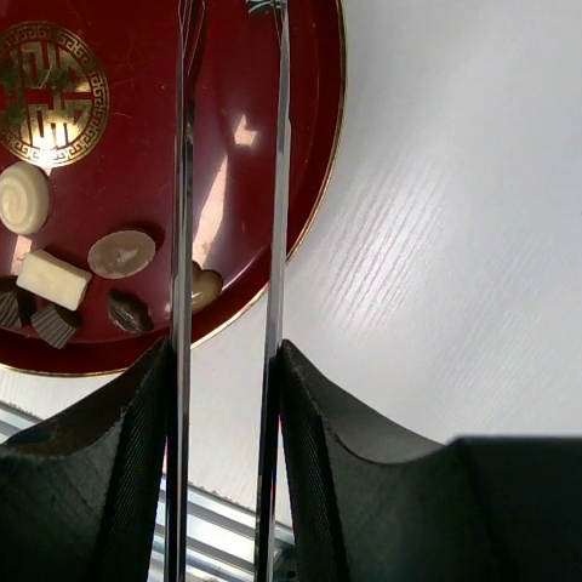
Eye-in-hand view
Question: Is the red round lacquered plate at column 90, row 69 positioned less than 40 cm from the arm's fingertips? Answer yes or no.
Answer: Yes.

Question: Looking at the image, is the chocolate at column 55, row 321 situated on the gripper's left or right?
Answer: left

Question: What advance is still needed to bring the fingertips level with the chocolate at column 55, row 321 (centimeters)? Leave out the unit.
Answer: 7.7

